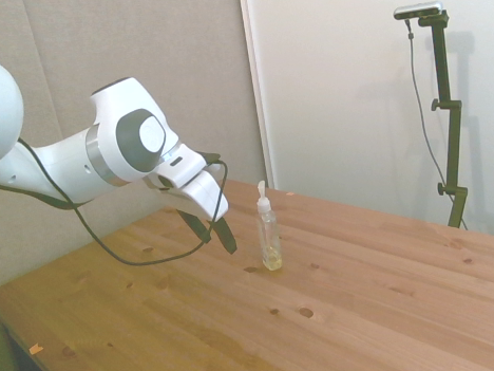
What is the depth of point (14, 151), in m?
0.584
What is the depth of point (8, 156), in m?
0.577
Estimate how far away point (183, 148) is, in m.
0.692
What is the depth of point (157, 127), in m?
0.655
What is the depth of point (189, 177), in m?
0.644
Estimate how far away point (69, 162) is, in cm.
57.7
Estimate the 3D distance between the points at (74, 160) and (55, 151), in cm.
5.7
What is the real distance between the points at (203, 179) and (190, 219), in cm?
16.5
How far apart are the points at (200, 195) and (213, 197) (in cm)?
2.3
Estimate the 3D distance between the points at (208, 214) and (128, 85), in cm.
23.2
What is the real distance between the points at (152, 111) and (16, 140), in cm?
18.7
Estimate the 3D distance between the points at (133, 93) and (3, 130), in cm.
17.7
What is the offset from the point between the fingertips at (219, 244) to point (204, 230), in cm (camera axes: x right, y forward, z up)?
-3.2, 2.4, 2.0
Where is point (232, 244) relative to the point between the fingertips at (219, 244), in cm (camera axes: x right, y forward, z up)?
3.1, -3.9, 1.0
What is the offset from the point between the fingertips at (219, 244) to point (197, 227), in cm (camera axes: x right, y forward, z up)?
-4.2, 1.4, 2.8
